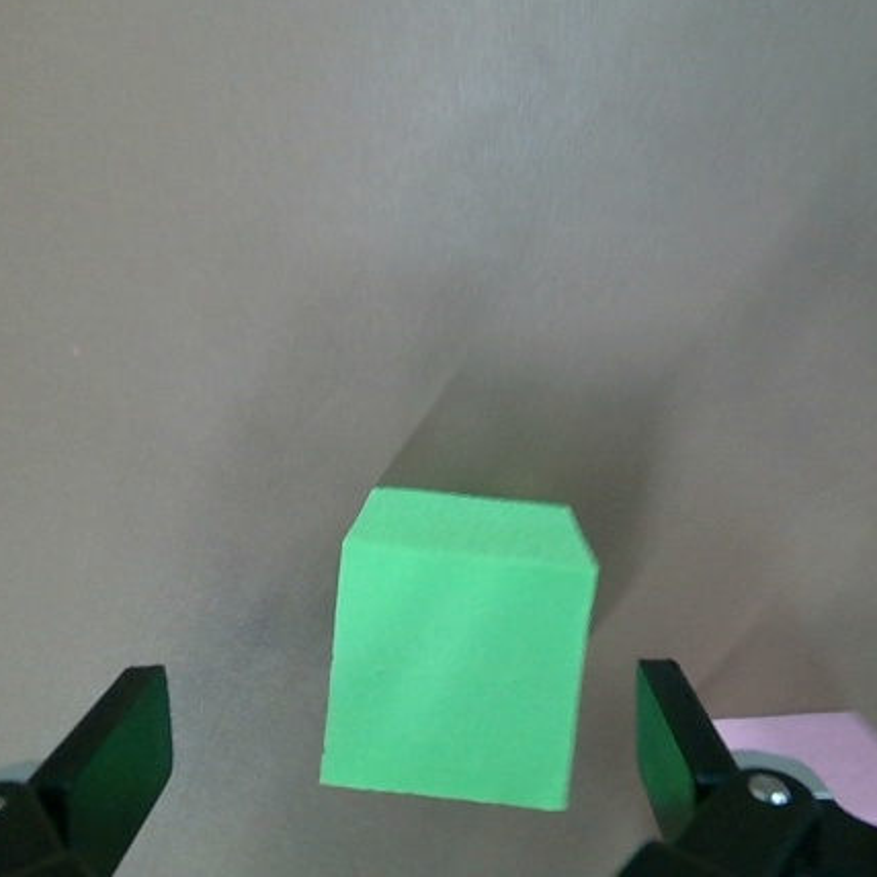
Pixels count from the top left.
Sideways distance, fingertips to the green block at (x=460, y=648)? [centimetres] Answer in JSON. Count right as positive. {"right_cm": 1.2}
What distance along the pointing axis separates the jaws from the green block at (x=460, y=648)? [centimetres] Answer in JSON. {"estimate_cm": 2.4}
